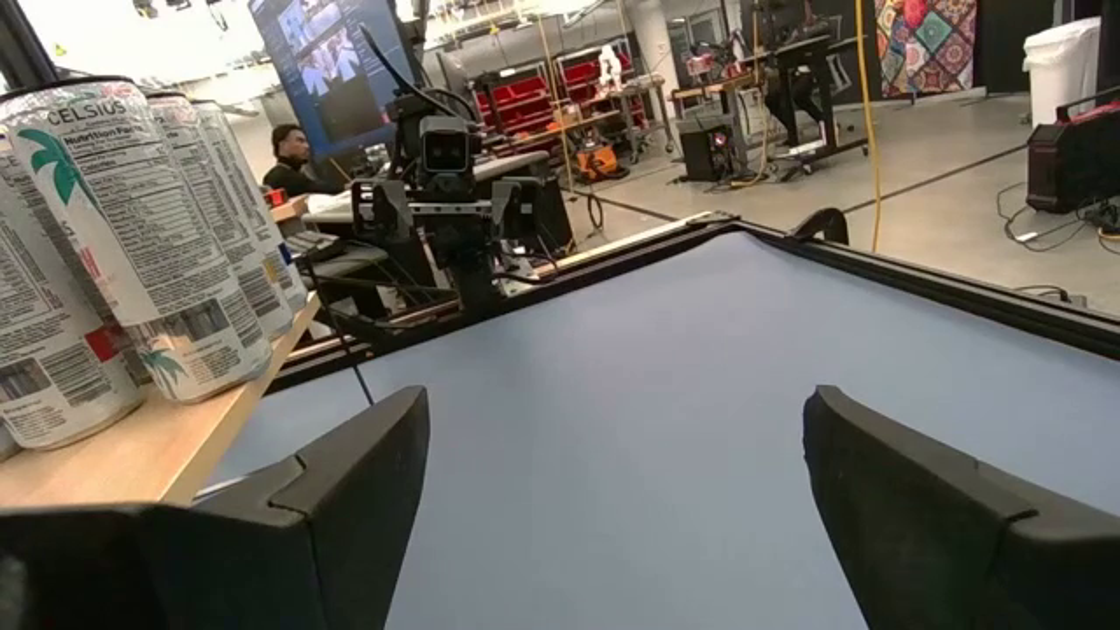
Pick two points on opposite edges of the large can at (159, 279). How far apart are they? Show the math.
Physical span ≈ 15.1 cm
Edge pixels: (58, 83), (217, 390)
Span in the image = sqrt((217 - 58)^2 + (390 - 83)^2) = 346 px
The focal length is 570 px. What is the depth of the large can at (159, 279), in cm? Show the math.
Depth = focal length * physical span / span in the image = 570 * 15.1 / 346 = 24.9 cm
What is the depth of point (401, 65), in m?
1.100
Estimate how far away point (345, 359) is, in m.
0.741
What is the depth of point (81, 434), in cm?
28.5
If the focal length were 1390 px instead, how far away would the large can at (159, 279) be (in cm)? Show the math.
Depth = focal length * physical span / span in the image = 1390 * 15.1 / 346 = 60.7 cm
